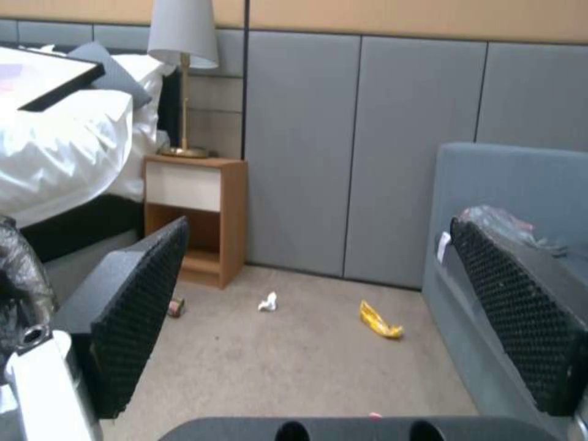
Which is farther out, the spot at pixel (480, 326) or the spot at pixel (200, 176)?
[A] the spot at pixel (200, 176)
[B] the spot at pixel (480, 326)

[A]

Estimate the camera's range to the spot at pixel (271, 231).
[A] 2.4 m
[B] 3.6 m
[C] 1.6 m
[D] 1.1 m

[C]

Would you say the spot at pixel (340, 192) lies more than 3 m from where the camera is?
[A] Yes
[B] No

[B]

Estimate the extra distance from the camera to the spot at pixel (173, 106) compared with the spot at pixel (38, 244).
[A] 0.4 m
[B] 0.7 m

[B]

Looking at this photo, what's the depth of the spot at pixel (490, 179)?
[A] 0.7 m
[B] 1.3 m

[B]

